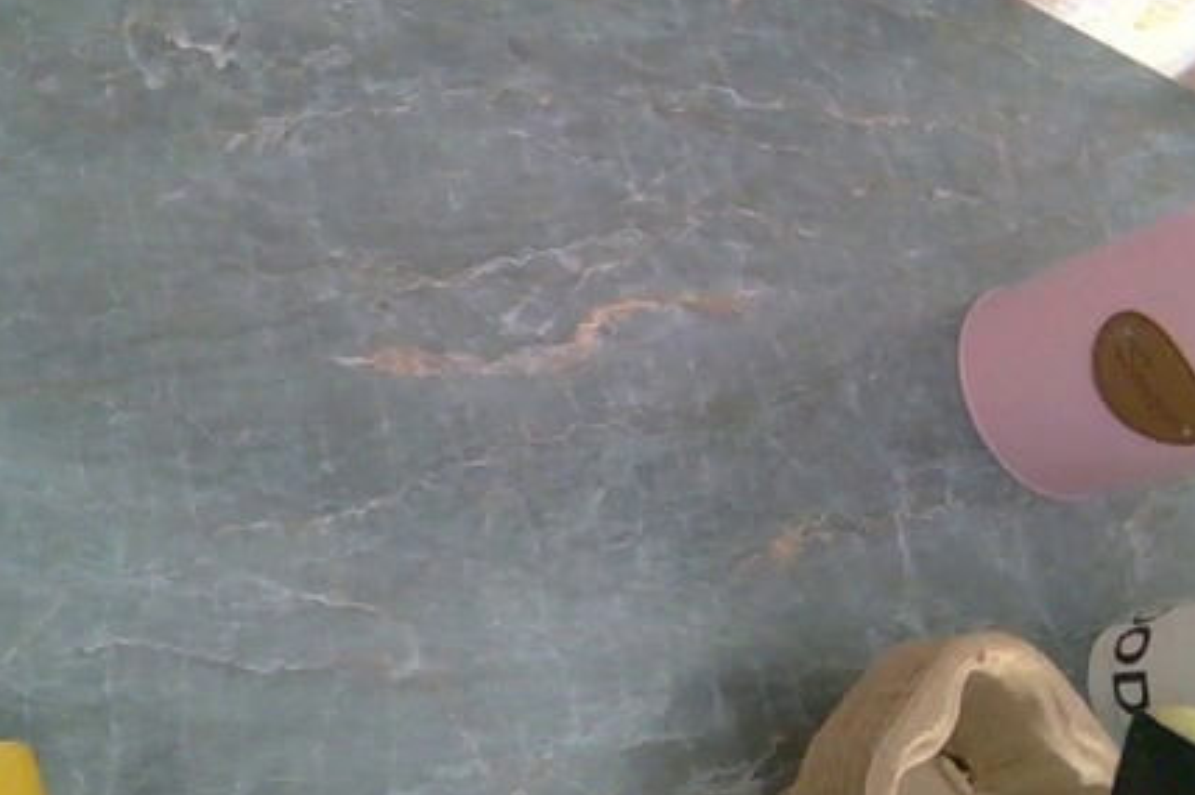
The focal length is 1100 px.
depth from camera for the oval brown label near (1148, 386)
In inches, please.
The oval brown label near (1148, 386) lies at roughly 17 inches from the camera.
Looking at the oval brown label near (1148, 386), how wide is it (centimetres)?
Measured across, the oval brown label near (1148, 386) comes to 3 centimetres.
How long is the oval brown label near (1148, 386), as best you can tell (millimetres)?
At full length, the oval brown label near (1148, 386) measures close to 55 millimetres.
